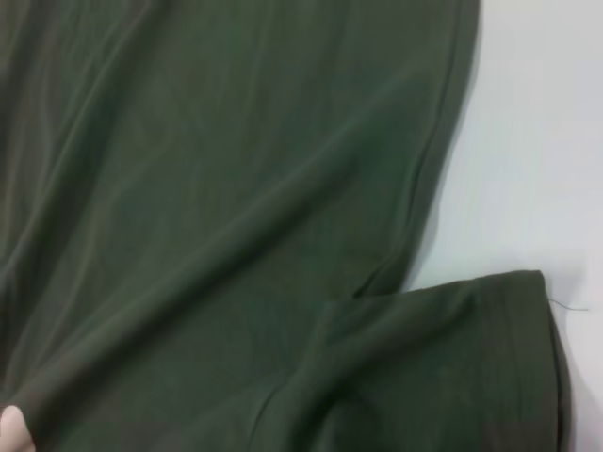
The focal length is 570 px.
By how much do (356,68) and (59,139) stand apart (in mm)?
209

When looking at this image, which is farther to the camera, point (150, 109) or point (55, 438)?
point (150, 109)

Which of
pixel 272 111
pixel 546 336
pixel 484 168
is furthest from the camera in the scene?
pixel 272 111

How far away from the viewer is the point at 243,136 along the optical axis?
11.62 inches

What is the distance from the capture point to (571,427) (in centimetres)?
18.5

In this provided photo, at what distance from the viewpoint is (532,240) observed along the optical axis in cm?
21.1

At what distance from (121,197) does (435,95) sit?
0.182 meters

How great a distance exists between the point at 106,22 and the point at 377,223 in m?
0.269

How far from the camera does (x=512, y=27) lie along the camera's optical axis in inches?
9.74

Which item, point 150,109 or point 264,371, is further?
point 150,109

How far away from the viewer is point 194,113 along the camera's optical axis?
32.0cm

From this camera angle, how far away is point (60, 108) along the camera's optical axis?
0.384 m

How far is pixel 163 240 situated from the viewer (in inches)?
11.61

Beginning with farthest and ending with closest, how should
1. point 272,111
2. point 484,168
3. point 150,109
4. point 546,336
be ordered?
point 150,109, point 272,111, point 484,168, point 546,336

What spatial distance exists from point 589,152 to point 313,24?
6.08 inches

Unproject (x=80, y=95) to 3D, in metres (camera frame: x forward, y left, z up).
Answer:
(0.379, 0.149, 0.087)

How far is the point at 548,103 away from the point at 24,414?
0.883 ft

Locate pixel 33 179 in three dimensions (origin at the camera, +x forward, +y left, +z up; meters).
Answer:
(0.370, 0.176, 0.031)

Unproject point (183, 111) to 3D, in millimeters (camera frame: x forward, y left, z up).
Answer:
(325, 70, 66)

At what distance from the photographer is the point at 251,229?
0.267 meters

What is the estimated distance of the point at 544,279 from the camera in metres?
0.204

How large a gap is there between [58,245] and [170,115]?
9.9cm

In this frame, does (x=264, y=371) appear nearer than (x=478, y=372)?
No
